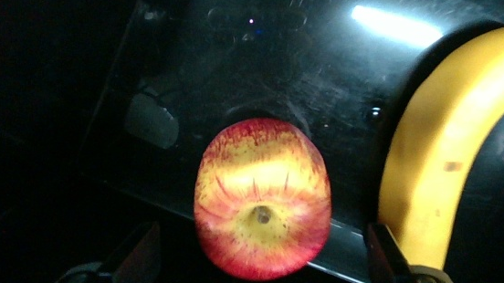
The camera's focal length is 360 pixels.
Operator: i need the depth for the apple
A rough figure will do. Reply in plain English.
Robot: Its depth is about 0.15 meters.
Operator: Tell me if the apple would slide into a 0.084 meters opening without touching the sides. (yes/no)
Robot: Yes.
